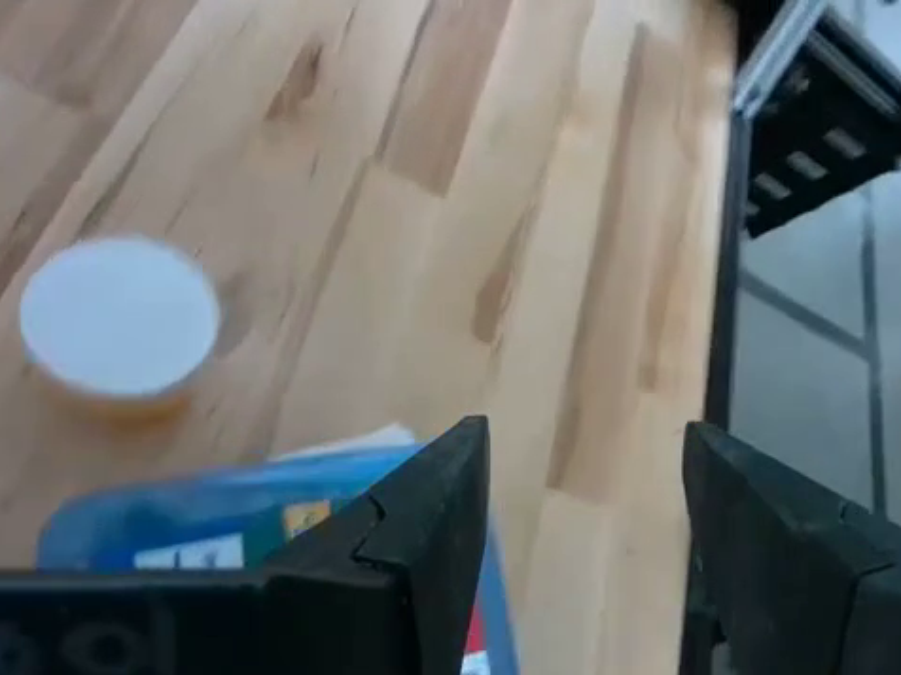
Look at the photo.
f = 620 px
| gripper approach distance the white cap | 60 mm |
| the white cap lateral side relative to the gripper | left |
